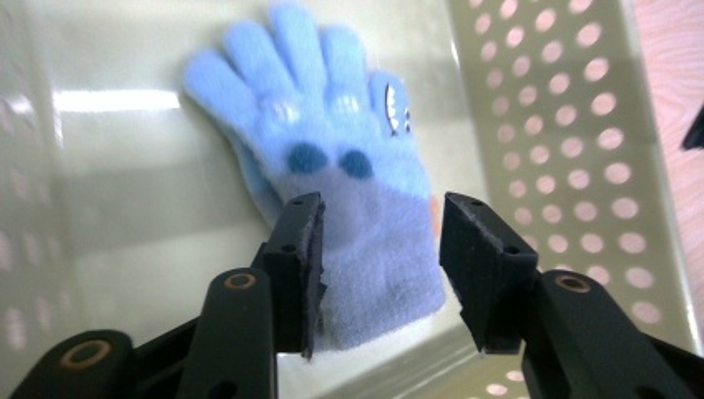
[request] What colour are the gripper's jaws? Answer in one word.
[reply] Black
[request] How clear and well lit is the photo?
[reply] The photo is bright but a bit soft and hazy, with a streak of glare on the left.
[request] Can you estimate how far the blue glove at <349, 167> is from pixel <311, 47> in m? Answer in JSON.
[reply] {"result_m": 0.051}
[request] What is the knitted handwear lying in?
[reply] It is lying in a plastic basket with round holes in its side.
